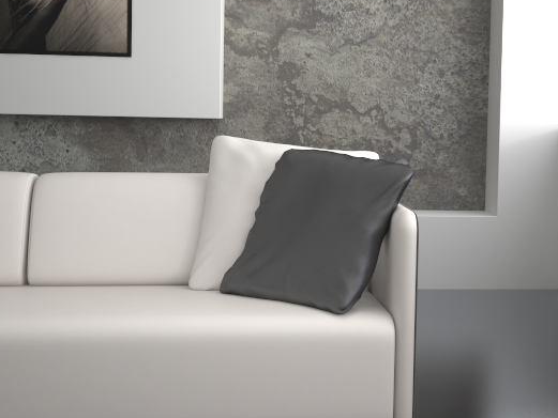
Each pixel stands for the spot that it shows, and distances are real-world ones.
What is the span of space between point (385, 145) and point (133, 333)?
9.44 feet

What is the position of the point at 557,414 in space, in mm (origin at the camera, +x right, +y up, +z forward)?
(863, -639, 2886)

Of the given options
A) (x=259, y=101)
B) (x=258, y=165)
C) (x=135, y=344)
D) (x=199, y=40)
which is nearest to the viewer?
(x=135, y=344)

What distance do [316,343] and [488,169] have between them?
283 centimetres

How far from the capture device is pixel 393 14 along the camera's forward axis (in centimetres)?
504

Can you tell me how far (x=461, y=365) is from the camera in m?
3.45

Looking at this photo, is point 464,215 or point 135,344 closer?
point 135,344

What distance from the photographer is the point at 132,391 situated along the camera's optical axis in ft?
8.15

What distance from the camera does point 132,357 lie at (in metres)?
2.47

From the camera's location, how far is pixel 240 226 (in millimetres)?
2954

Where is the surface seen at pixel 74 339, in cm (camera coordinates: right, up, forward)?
(-51, -33, 246)

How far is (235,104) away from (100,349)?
9.11 ft

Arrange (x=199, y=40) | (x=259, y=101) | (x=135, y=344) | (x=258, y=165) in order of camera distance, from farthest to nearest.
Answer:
(x=259, y=101)
(x=199, y=40)
(x=258, y=165)
(x=135, y=344)

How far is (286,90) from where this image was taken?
5077 millimetres

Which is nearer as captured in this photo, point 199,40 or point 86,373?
point 86,373

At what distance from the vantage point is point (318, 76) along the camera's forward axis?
507 centimetres

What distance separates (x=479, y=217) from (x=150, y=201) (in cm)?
232

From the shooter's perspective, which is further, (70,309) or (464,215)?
(464,215)

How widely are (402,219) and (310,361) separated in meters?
0.44

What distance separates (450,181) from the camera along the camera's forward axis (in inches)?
202

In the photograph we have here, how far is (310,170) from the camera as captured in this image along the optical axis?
2851 millimetres

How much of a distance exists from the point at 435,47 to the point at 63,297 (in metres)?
2.93

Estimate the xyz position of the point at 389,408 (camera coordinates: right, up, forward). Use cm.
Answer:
(30, -53, 253)
